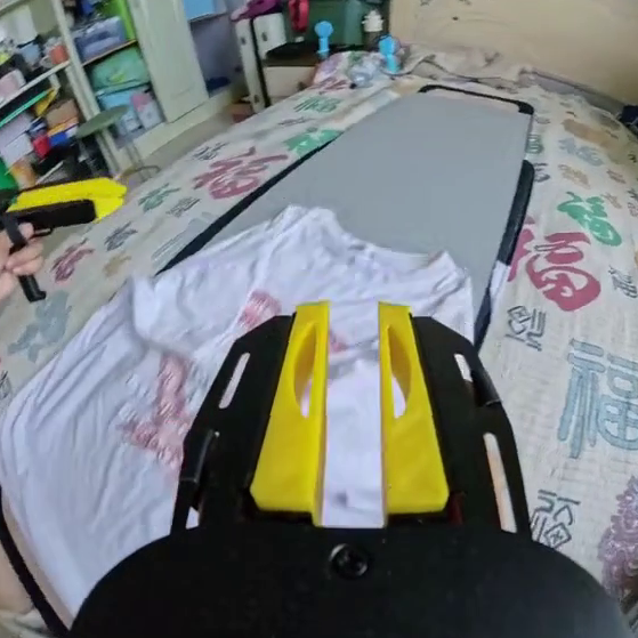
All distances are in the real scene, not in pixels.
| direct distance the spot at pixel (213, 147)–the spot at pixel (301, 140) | 377 millimeters. |
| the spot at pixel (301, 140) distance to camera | 1050 millimeters. |
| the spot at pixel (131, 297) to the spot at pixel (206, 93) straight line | 3258 millimeters. |
